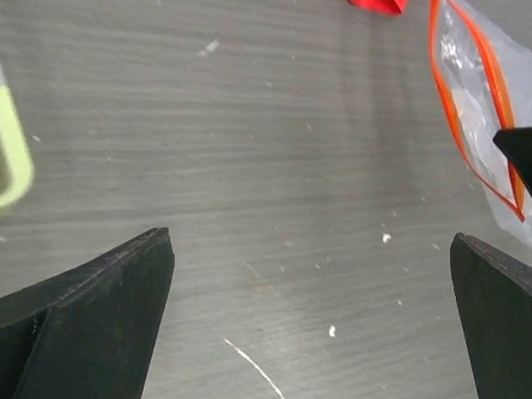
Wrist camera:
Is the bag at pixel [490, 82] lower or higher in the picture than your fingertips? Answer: higher
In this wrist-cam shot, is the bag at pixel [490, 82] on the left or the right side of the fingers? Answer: right
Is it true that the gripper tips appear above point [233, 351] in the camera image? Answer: yes
